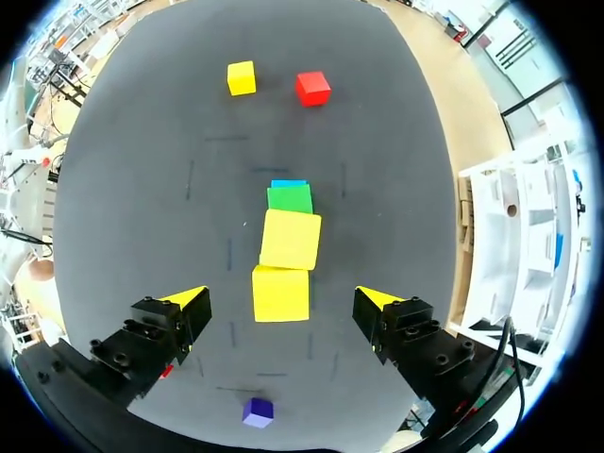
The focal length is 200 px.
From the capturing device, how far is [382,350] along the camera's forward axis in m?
0.068

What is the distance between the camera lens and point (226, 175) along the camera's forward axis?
195 mm

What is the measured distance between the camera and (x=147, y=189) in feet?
0.613

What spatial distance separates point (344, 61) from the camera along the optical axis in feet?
0.715

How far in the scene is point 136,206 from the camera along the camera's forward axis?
0.605 ft

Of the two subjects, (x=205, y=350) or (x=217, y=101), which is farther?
(x=217, y=101)

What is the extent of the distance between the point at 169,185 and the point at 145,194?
1.38 inches

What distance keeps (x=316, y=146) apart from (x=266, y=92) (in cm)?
9.4

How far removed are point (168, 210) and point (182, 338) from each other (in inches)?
6.33

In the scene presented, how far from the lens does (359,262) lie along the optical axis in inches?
7.78

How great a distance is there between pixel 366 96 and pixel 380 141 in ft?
0.228

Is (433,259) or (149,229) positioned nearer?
(149,229)

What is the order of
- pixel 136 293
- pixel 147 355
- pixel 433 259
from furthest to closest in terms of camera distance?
1. pixel 433 259
2. pixel 136 293
3. pixel 147 355

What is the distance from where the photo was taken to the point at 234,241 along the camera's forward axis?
19.1 centimetres

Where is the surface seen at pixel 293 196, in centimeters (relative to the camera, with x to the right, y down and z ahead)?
(0.3, -1.6, 13.8)

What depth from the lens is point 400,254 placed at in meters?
0.201

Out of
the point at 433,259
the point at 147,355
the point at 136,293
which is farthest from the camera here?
the point at 433,259

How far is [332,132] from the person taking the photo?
0.677 feet

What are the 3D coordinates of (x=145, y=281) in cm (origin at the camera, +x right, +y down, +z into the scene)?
(-16.6, 7.1, 17.9)

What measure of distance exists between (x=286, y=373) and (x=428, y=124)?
1.274 feet

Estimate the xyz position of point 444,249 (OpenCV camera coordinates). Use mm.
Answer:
(209, 40, 206)
